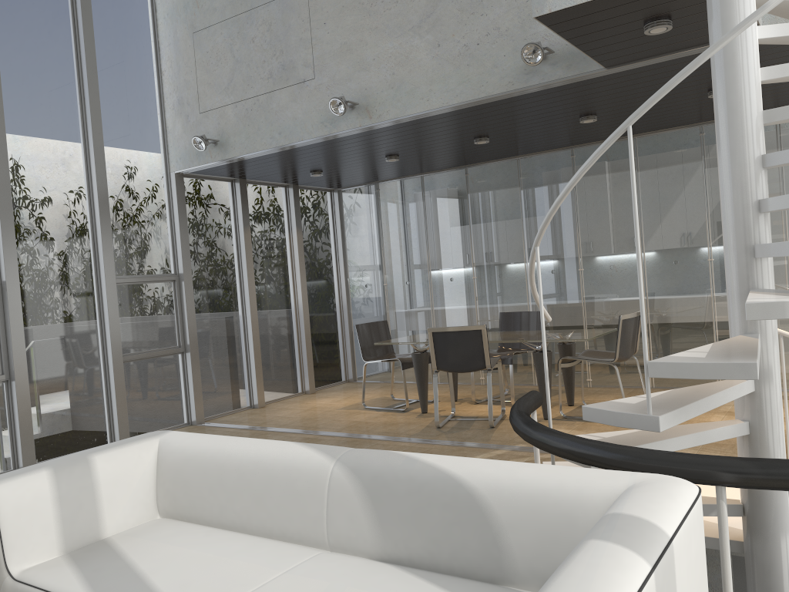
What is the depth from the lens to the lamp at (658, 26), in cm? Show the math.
Edge pixels: (643, 29), (672, 24)
True size across the line of sight ~ 16.8 cm
Size in pixels = sqrt((672 - 643)**2 + (29 - 24)**2) = 29 px
Focal length ~ 680 px
Distance from the camera = focal length * true size / size in pixels = 680 * 16.8 / 29 = 393.9 cm
